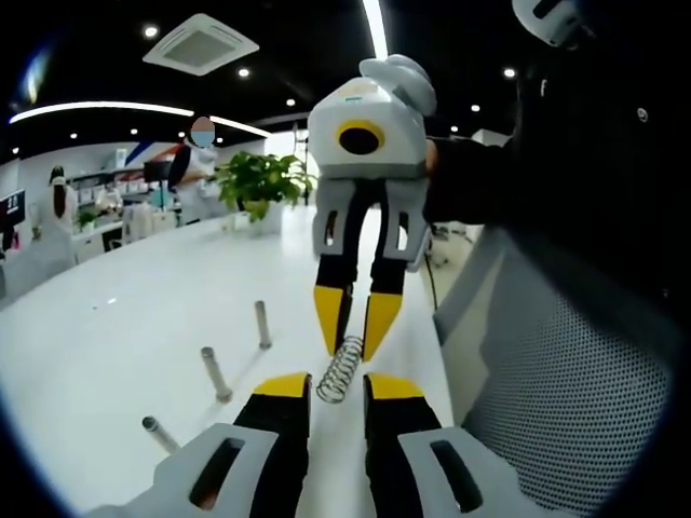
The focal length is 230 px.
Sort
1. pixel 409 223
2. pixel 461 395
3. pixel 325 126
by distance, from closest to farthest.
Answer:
pixel 325 126 → pixel 409 223 → pixel 461 395

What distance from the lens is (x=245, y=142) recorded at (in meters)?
4.437

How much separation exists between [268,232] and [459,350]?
76.3cm

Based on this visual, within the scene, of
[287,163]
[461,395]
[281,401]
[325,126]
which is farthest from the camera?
[287,163]

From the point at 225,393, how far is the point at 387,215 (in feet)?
0.664

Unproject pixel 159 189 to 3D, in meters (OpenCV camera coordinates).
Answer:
(-2.989, -1.258, 2.653)

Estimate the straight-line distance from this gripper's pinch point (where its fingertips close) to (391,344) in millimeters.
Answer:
161

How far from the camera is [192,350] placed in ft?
0.719

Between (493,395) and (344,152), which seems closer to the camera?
(344,152)

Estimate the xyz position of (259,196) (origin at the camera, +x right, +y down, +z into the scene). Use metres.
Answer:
(-0.300, -0.251, 0.756)

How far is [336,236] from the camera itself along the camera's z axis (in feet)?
0.520

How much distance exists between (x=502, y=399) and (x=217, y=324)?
35.0cm

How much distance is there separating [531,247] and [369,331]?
0.195m

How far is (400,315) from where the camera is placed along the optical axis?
0.327 meters

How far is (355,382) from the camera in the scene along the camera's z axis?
0.204 meters

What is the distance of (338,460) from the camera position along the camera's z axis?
0.122 metres

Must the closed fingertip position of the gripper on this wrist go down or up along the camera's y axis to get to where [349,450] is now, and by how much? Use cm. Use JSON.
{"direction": "down", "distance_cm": 8.0}

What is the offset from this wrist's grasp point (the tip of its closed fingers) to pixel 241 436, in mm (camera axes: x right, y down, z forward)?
(-33, -9, -67)

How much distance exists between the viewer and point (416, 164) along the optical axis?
0.134 metres

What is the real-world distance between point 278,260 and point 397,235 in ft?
1.488

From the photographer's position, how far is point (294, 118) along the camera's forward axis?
12.746 ft

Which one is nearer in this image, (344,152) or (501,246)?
(344,152)

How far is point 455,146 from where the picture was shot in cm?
20.9

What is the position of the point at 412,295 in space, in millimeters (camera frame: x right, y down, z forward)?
(125, 51, 395)

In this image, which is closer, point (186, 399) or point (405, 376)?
point (186, 399)

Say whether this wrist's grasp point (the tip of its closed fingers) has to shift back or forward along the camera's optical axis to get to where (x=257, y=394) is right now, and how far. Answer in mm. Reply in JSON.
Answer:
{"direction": "back", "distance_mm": 39}

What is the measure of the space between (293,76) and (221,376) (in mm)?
3904
